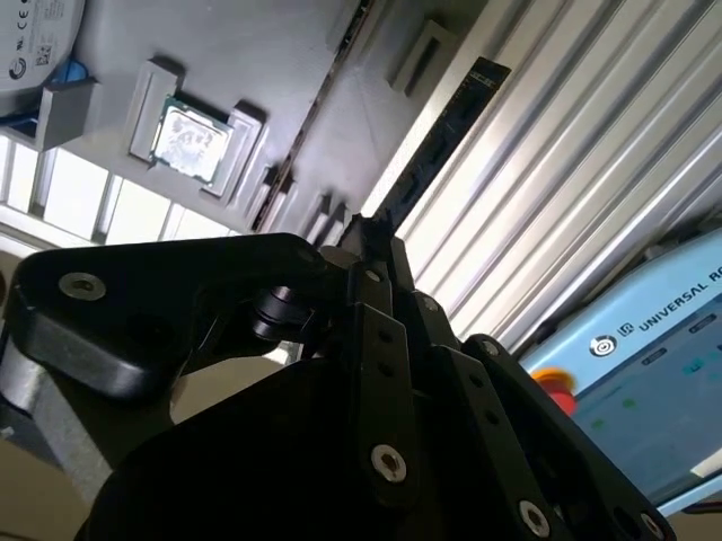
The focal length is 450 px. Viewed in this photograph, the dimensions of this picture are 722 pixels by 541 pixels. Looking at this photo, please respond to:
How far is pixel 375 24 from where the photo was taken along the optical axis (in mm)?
223

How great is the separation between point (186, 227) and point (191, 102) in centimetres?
8.1

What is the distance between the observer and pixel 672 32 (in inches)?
9.03

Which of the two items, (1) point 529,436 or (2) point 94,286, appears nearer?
(2) point 94,286

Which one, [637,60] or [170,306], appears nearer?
[170,306]

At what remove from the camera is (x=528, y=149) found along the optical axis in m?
0.26

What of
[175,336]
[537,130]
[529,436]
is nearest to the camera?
[175,336]

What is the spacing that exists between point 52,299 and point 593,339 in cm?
30.4

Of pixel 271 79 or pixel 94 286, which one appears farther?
pixel 271 79

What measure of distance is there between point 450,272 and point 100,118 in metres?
0.23

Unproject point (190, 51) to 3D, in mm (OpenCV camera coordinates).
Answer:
(-88, -113, 229)

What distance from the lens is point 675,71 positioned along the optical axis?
239 millimetres

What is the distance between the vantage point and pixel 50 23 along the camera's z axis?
19.7 centimetres

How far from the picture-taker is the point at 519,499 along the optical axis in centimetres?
6.4

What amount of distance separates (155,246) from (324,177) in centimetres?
18.6

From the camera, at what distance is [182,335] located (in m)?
0.07

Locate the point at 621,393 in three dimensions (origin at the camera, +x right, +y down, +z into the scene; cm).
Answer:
(19.0, 9.1, 32.2)

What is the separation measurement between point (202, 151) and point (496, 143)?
16.7cm

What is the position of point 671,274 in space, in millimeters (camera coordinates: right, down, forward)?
(188, 3, 267)

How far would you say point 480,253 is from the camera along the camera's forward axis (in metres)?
0.30

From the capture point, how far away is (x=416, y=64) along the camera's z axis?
0.22 m

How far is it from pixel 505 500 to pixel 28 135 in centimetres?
25.9

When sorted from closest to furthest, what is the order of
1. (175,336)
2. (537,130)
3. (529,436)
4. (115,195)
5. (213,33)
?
1. (175,336)
2. (529,436)
3. (213,33)
4. (537,130)
5. (115,195)
